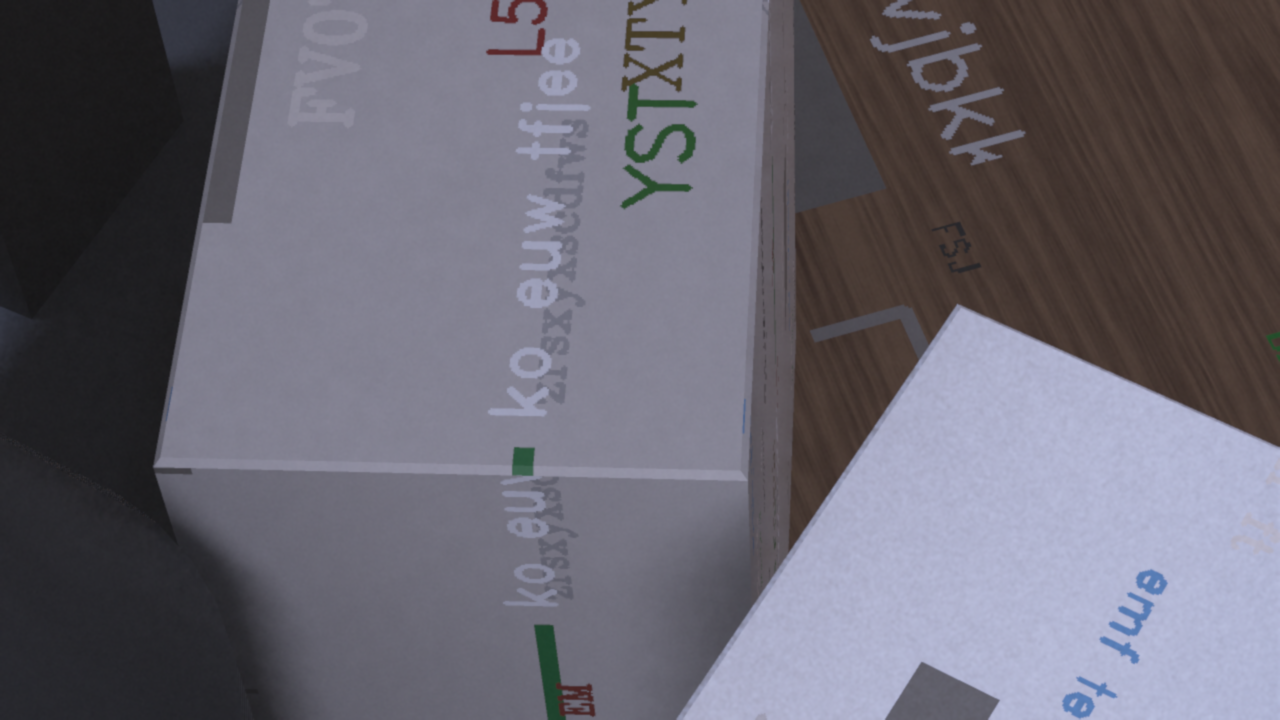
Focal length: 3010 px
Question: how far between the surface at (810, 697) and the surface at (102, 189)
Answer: roughly 32.1 cm

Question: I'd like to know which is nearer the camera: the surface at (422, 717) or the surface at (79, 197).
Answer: the surface at (422, 717)

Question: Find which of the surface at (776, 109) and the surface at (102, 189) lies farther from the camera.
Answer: the surface at (102, 189)

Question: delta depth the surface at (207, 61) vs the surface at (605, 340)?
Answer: roughly 27.6 cm

